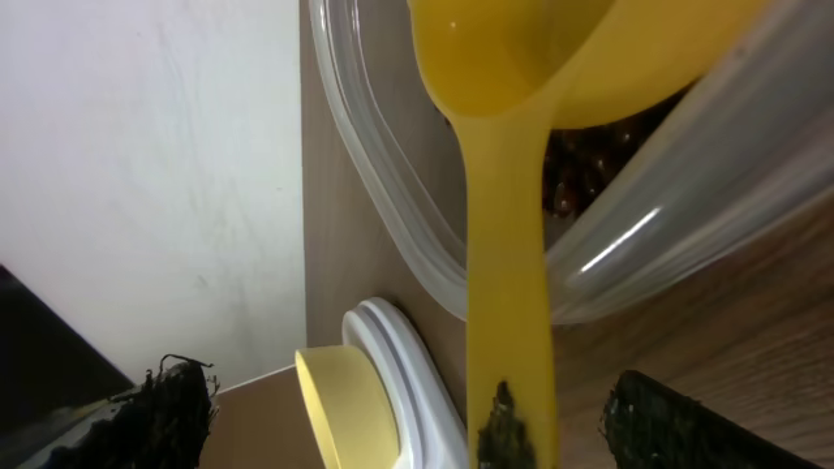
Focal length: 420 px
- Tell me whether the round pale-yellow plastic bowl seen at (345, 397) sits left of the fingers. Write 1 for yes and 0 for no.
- 1
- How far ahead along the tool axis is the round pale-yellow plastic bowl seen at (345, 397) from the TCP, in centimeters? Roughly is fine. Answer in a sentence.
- Along the gripper's pointing direction, the round pale-yellow plastic bowl seen at (345, 397) lies ahead of the fingertips by 14 cm.
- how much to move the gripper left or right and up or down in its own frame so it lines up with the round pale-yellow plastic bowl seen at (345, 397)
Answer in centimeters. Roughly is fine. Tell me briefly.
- It's 5 cm to the left and 15 cm down.
